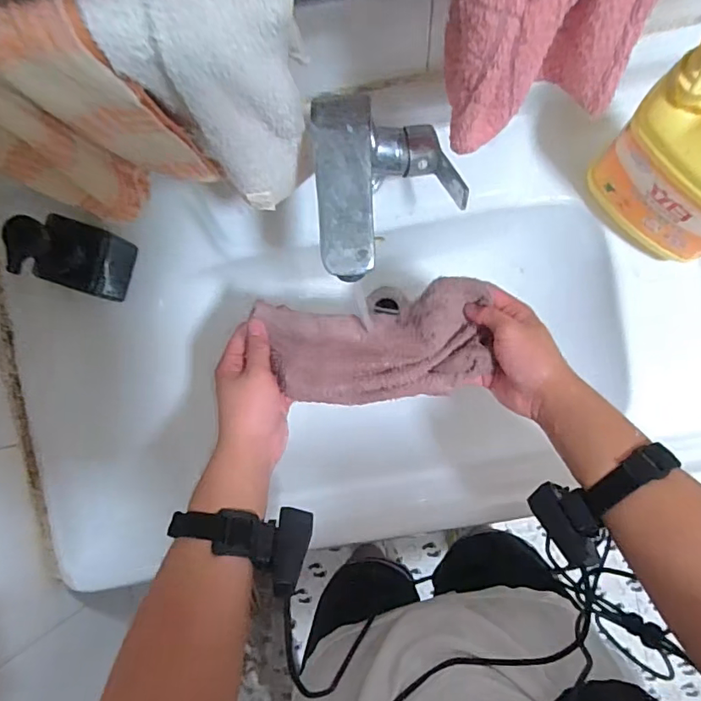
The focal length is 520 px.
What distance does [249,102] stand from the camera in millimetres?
338

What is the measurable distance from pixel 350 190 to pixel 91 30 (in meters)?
0.16

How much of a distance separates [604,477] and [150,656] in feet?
1.15

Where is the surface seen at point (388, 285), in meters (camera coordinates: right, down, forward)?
(0.053, -0.082, 0.711)

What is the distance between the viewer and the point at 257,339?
1.634 ft

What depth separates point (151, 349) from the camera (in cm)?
62.6

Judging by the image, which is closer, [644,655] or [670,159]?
[670,159]

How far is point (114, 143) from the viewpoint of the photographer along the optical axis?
39.1 centimetres

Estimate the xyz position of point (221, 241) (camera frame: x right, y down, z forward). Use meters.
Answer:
(-0.138, -0.114, 0.599)

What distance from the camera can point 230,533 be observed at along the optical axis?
40.0 cm

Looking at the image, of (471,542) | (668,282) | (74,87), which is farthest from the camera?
(471,542)

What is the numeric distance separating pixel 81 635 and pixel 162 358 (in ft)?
1.04

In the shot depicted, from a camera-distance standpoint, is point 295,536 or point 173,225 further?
point 173,225

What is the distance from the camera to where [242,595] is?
0.39m

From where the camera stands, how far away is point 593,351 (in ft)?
2.05

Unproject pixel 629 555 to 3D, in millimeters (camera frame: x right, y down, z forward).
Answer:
(205, 151, 352)

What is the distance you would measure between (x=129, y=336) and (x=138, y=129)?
11.83 inches

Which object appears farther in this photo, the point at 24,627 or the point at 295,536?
the point at 24,627

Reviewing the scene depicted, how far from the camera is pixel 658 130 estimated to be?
40.7 cm

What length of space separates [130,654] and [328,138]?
0.38m

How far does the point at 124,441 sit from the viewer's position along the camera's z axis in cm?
61.8

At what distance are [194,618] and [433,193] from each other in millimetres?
459

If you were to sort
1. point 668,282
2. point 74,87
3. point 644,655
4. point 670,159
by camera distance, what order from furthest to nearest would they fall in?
1. point 668,282
2. point 644,655
3. point 670,159
4. point 74,87
